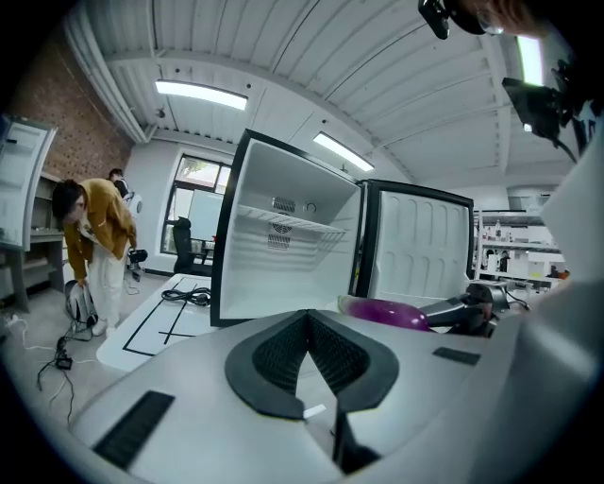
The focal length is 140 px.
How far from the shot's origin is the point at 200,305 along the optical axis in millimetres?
364

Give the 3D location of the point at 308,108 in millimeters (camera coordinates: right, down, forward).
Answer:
(67, -1835, 1548)

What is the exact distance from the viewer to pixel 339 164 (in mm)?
2829

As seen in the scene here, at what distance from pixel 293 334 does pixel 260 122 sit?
110.45 inches

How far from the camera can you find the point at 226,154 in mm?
2598

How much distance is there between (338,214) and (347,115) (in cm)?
202.5

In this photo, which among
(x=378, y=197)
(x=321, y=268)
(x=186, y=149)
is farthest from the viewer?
(x=186, y=149)

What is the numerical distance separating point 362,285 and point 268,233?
372 millimetres

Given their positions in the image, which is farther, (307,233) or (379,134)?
(379,134)

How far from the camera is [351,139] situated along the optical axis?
2015 mm

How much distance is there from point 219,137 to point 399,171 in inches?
144.86

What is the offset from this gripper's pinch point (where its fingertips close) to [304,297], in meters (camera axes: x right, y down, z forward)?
(-0.004, 0.144, 0.367)

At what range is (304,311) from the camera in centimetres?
10.2

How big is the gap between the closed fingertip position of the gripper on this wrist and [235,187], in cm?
27.9

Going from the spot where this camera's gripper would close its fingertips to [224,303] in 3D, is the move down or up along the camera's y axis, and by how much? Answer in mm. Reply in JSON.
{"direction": "down", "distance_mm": 86}

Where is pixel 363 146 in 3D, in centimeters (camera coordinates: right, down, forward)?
(104.9, -164.5, 209.6)

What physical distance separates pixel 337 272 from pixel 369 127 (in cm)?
234.9

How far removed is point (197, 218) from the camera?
227.7 centimetres

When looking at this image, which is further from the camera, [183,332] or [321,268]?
[321,268]

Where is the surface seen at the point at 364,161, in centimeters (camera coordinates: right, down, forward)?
(102.1, -132.5, 208.2)

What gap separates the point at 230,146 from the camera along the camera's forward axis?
2511 millimetres

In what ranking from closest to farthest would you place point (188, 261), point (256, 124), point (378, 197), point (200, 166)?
point (378, 197)
point (188, 261)
point (256, 124)
point (200, 166)

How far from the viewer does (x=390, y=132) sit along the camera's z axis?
1676mm

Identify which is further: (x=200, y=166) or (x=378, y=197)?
(x=200, y=166)

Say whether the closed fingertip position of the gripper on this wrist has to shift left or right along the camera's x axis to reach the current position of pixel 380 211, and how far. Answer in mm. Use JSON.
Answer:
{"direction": "right", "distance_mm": 235}

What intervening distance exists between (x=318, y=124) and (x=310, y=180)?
213.3 centimetres

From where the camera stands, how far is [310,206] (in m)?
0.608
